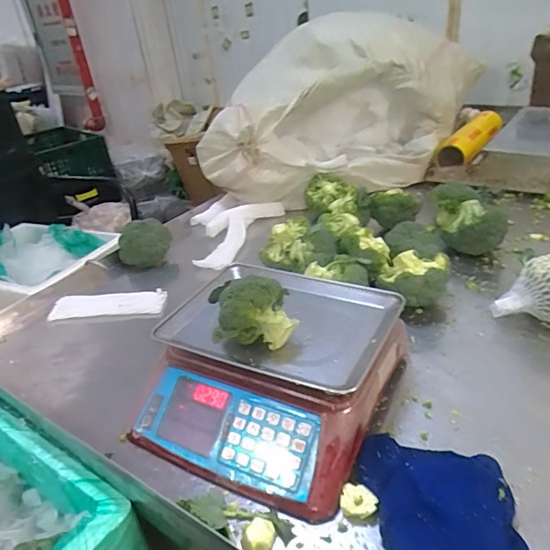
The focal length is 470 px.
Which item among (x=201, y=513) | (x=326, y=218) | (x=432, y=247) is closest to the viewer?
(x=201, y=513)

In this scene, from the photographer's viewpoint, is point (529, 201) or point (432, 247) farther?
point (529, 201)

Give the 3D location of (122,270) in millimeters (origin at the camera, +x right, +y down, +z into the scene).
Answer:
(-372, -10, 1151)

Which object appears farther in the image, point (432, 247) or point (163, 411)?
point (432, 247)

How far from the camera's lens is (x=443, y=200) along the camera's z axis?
3.616 feet

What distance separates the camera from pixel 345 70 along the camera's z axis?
4.277ft

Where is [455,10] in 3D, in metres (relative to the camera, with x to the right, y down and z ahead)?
(0.774, -1.137, 2.035)

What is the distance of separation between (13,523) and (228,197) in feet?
3.006

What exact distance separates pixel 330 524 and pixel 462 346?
1.272 feet

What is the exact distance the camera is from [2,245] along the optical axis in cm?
167.5

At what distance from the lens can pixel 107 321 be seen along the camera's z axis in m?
0.970

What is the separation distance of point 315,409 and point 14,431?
19.24 inches

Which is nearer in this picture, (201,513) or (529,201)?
(201,513)

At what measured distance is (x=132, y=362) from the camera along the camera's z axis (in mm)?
820

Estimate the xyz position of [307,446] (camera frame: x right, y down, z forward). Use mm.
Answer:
(39, 208, 574)

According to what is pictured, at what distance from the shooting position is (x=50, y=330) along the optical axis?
976 millimetres

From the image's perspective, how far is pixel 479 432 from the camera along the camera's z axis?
24.96 inches

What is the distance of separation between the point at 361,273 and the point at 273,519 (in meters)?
0.459

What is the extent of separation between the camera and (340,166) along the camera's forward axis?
1.338m

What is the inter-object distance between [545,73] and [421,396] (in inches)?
59.48

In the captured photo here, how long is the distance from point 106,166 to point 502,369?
2.360m

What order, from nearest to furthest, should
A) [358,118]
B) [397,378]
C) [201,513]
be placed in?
1. [201,513]
2. [397,378]
3. [358,118]

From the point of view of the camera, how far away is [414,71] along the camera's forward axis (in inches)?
57.25
